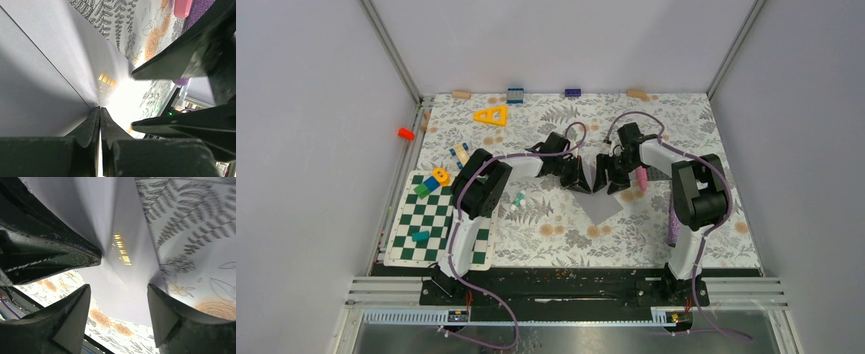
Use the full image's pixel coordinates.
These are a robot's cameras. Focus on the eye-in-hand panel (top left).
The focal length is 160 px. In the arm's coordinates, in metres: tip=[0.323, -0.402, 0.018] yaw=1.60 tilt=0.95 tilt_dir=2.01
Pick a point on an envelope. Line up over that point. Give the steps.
Envelope: at (18, 73)
Where the gripper would land: (95, 108)
Gap right in the image ≈ -0.060 m
Gap up in the image ≈ 0.059 m
Image right, in the arm's axes = (cos(yaw), sin(yaw)) = (cos(1.60), sin(1.60)) = (-0.029, 1.000)
Image up, in the arm's axes = (-sin(yaw), cos(yaw)) = (-1.000, -0.029)
Move = gap right × image right + gap up × image up = -0.060 × (-0.029, 1.000) + 0.059 × (-1.000, -0.029) = (-0.057, -0.062) m
New position = tip + move = (0.323, -0.402) + (-0.057, -0.062) = (0.266, -0.464) m
Distance to move = √((-0.057)² + (-0.062)²) = 0.084 m
Lined up to begin with (within 0.02 m)? 0.084 ≥ 0.02, so no
